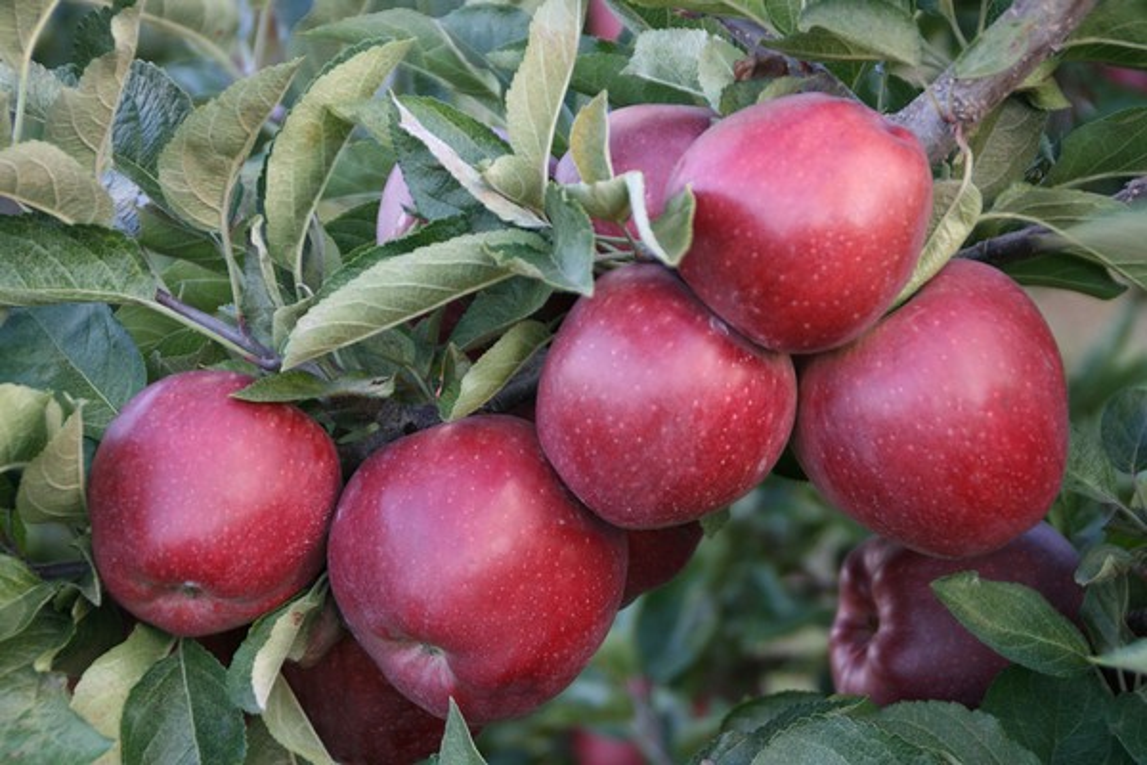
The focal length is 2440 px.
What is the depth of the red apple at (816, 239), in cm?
68.7
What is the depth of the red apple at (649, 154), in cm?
74.9
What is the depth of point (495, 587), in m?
0.737
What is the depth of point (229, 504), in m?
0.742
